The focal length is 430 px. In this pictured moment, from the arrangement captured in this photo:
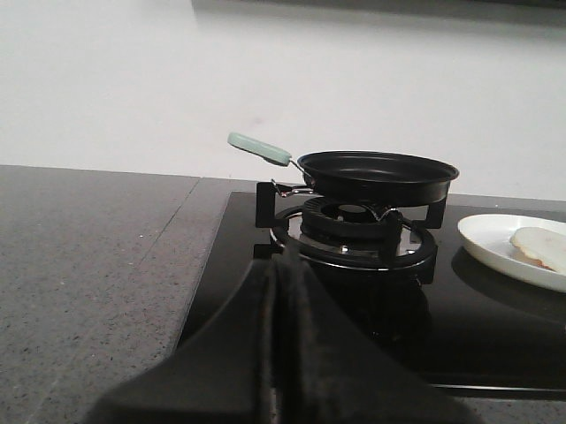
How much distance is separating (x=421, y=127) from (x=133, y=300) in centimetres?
56.0

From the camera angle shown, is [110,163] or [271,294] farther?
[110,163]

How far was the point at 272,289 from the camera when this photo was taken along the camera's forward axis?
108 millimetres

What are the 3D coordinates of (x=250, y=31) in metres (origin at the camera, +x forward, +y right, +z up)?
(0.677, -0.051, 0.251)

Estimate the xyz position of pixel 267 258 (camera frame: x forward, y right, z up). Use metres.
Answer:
(0.420, -0.016, -0.064)

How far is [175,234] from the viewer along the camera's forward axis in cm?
47.7

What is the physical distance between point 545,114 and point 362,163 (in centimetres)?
41.0

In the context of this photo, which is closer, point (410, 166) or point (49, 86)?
point (410, 166)

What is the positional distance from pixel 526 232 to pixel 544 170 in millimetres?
380

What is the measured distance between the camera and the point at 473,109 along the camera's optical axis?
2.379ft

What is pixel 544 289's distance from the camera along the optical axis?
39.6 cm

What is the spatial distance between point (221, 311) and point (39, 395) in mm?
205

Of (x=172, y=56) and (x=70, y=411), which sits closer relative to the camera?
(x=70, y=411)

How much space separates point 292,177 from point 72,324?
1.610 feet

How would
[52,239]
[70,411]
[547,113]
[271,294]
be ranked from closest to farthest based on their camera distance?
[271,294], [70,411], [52,239], [547,113]

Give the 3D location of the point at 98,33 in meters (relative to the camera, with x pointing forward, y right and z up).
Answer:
(0.670, -0.284, 0.244)

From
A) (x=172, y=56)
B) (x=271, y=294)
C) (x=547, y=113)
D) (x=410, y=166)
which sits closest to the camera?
(x=271, y=294)

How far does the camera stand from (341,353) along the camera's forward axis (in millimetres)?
72

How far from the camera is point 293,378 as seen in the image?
3.13 inches

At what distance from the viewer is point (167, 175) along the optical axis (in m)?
0.740

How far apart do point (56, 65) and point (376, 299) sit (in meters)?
0.610

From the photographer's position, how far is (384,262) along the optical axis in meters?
0.403

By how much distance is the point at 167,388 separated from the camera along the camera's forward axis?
5.8cm
